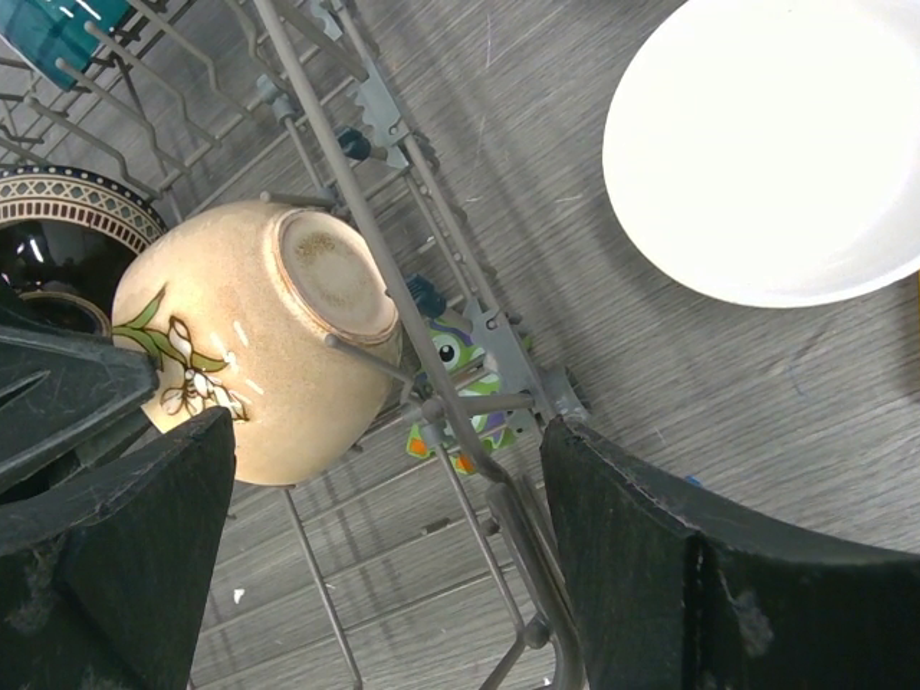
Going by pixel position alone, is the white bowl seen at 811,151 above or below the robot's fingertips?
above
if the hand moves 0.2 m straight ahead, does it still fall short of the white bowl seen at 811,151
no
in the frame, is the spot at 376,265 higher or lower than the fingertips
higher
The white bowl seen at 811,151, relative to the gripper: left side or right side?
right
